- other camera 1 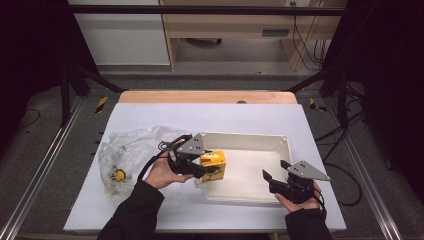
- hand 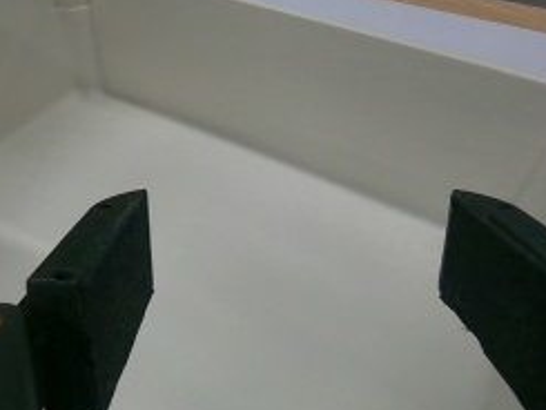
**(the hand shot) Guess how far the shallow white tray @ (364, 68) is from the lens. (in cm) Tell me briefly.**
The shallow white tray @ (364, 68) sits about 21.2 cm away.

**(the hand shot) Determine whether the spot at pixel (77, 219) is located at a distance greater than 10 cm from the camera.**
yep

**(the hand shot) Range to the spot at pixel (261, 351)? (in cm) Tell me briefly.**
I'd estimate 18.7 cm.

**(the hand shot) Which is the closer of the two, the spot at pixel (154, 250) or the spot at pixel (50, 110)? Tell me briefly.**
That would be the spot at pixel (154, 250).

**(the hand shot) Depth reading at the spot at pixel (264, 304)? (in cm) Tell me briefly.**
That's 20.2 cm.

